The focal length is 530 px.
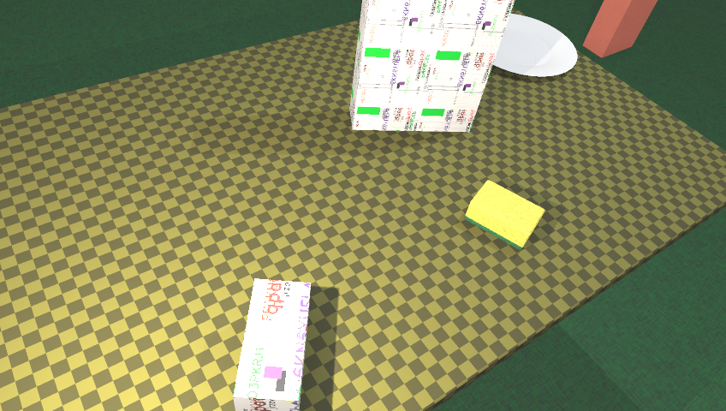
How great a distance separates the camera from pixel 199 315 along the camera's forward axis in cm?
61.7

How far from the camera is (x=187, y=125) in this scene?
82.9 cm

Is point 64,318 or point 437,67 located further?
point 437,67

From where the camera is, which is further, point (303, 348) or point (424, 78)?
point (424, 78)

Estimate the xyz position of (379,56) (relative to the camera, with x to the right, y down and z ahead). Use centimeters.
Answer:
(2.4, -21.6, 76.5)

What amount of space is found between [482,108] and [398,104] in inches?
7.61

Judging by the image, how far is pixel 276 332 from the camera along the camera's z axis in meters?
0.538

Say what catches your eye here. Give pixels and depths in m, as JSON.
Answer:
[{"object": "sponge", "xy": [503, 214], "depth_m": 0.728}, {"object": "box", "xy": [273, 347], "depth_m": 0.527}, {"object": "plate", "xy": [534, 48], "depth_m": 1.096}]

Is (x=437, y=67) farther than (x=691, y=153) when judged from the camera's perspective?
No

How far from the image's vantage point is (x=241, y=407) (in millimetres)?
511

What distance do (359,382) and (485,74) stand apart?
1.625ft

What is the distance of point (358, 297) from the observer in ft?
2.158

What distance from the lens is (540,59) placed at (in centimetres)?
107.0

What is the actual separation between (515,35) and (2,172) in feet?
3.173

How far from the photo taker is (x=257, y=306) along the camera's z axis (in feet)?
1.821

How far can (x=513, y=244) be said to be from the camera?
0.737 meters

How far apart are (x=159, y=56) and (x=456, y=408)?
1701mm

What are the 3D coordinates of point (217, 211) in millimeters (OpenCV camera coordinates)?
(-200, 9, 722)
